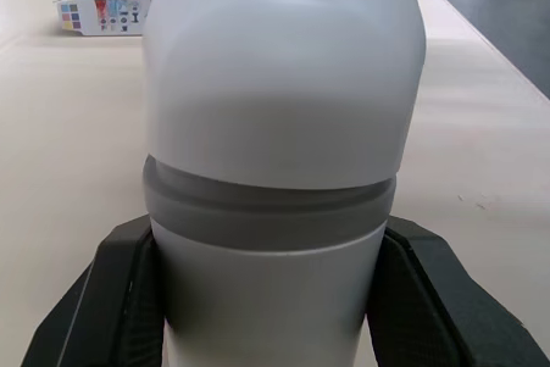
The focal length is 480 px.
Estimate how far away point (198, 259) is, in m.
0.073
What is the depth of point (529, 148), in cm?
22.5
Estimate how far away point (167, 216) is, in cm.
7.4
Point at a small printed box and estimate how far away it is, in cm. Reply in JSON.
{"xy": [109, 6], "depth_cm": 38.0}
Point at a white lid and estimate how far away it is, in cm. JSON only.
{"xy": [284, 29], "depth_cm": 6.2}
